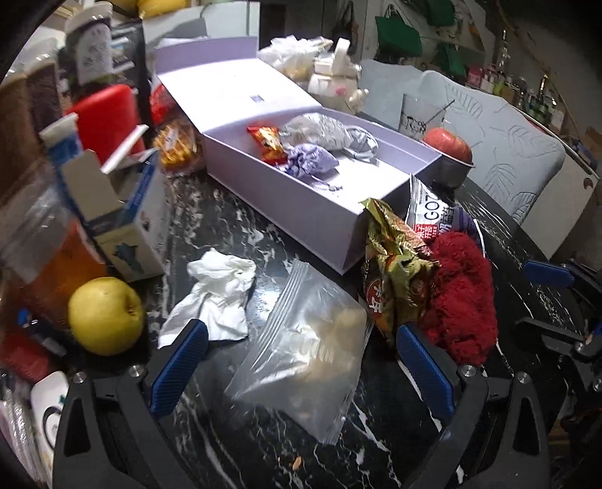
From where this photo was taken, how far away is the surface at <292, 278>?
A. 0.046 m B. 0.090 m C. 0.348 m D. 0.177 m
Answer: D.
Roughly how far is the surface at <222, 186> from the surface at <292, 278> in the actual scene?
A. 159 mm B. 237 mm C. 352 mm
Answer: A.
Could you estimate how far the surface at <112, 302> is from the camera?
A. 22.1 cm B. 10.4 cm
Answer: B.
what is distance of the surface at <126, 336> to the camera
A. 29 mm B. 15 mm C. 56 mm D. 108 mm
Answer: D.
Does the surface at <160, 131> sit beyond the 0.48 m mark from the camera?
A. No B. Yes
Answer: A.
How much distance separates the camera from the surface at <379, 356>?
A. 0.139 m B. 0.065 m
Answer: A.
